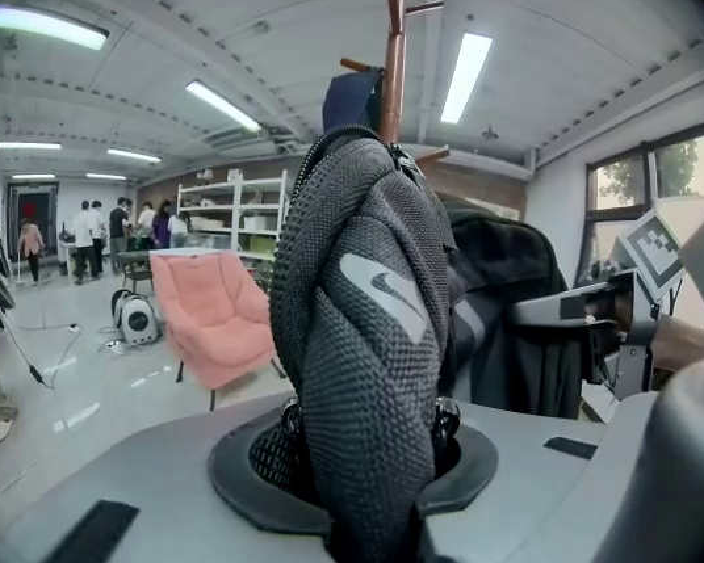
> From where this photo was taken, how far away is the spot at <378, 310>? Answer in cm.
6cm
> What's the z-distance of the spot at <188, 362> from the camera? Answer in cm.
88cm
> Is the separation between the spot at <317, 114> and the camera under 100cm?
No
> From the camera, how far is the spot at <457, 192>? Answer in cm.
291cm
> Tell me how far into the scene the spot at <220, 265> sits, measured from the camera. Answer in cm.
129cm
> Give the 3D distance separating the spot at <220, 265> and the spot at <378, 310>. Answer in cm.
157cm
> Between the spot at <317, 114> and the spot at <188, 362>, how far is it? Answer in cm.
345cm
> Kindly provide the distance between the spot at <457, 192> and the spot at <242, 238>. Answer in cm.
379cm
